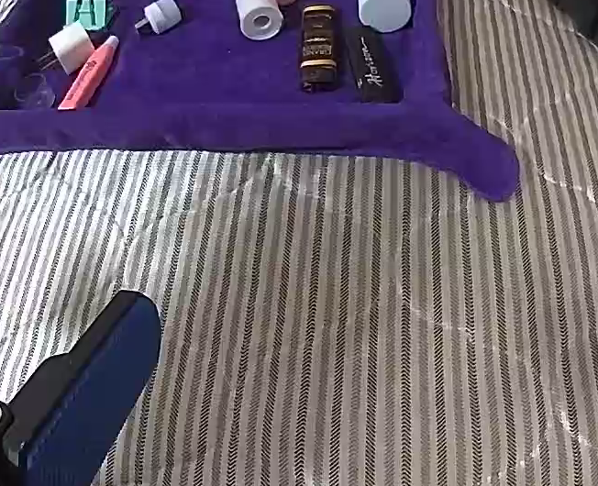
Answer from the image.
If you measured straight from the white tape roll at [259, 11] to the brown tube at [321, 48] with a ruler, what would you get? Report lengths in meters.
0.052m
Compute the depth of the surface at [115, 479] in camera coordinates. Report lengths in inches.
10.2in
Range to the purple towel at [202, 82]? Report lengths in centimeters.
36.7cm
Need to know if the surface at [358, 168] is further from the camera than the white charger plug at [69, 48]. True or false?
false
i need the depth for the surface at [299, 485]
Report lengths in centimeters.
24.8cm
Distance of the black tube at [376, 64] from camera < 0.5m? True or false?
true
